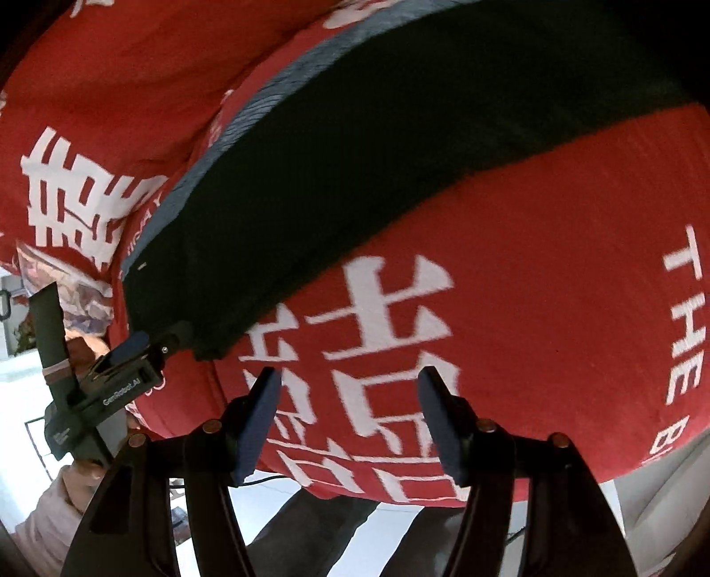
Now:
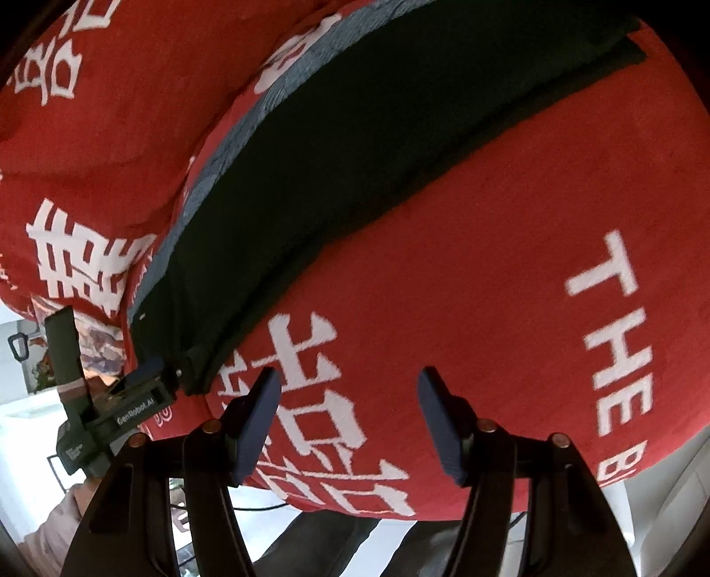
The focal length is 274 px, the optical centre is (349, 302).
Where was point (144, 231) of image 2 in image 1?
[157, 170]
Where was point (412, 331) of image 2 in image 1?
[541, 286]
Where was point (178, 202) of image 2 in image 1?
[202, 140]
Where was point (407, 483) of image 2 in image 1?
hidden
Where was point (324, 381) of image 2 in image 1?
[422, 343]
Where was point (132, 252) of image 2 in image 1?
[136, 194]
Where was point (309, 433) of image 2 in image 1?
[381, 409]
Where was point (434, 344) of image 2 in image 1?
[560, 301]
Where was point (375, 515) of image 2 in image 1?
[429, 502]
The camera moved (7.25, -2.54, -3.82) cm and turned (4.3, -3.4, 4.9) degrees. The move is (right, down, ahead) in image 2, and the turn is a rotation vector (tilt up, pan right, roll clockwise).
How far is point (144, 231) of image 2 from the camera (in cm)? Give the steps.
Same point in image 1: (157, 170)
Lens distortion: too large to triangulate
Depth by eye ≈ 36.3 cm
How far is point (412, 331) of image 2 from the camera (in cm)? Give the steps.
Same point in image 1: (541, 286)
Lens distortion: too large to triangulate
Depth by eye ≈ 15.2 cm
